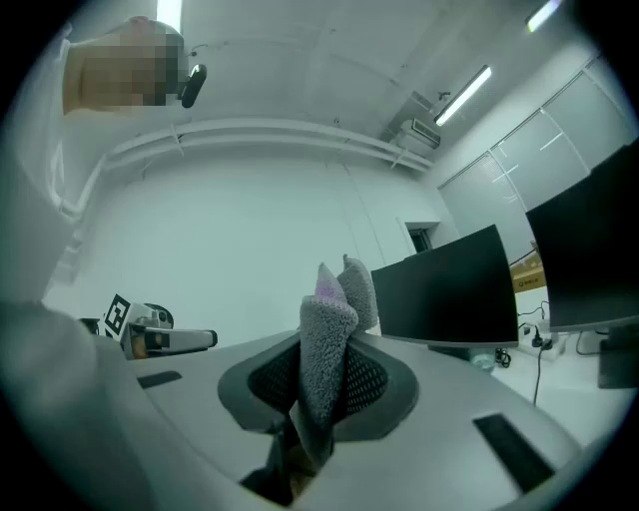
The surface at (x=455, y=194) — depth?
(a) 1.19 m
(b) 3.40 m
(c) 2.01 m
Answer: c
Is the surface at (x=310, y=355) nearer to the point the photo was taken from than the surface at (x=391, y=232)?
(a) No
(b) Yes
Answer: b
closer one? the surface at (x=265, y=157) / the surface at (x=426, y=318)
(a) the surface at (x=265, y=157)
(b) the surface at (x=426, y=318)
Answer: b
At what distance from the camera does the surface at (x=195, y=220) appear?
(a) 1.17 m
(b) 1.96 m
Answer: a
